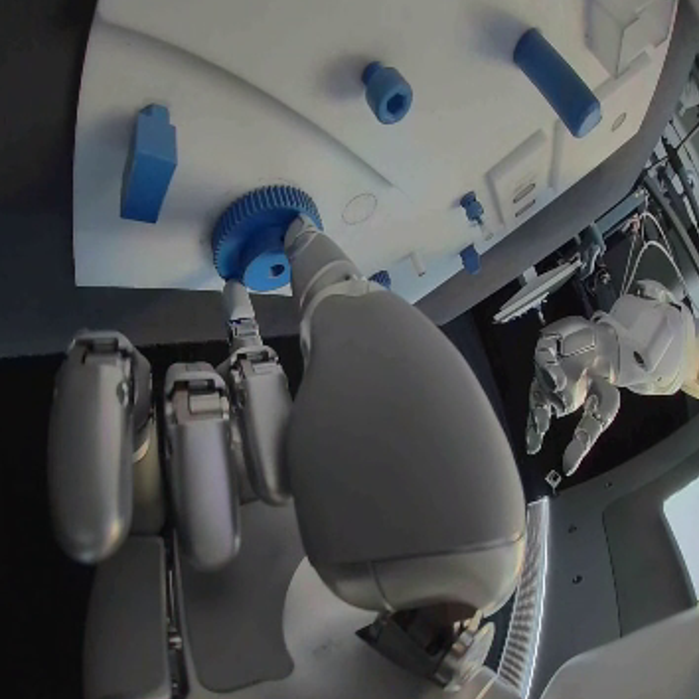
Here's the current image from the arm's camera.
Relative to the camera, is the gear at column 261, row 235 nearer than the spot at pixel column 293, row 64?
No
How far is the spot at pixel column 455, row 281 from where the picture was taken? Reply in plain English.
Its depth is about 0.401 meters.
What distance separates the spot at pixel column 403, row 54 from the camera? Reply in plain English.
The camera is 0.069 meters from the spot at pixel column 403, row 54.
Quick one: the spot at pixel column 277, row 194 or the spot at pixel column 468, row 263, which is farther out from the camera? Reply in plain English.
The spot at pixel column 468, row 263, I'd say.
